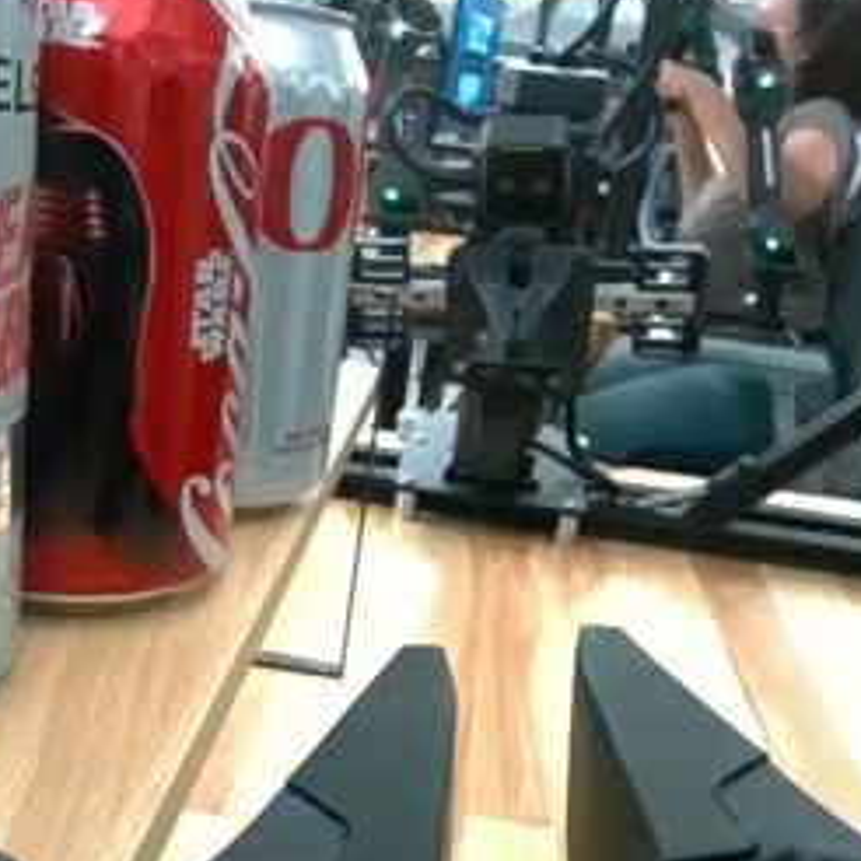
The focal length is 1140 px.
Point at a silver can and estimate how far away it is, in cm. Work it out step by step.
Position in the image: (313, 57)
Edges: (294, 497), (313, 7)
Size in pixels = √((313 - 294)² + (497 - 7)²) = 490 px
Real size ≈ 12.3 cm
Depth = focal length · real size / size in pixels = 1140 · 12.3 / 490 = 28.6 cm
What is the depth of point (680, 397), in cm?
190.8
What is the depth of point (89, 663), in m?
0.217
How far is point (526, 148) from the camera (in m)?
0.592
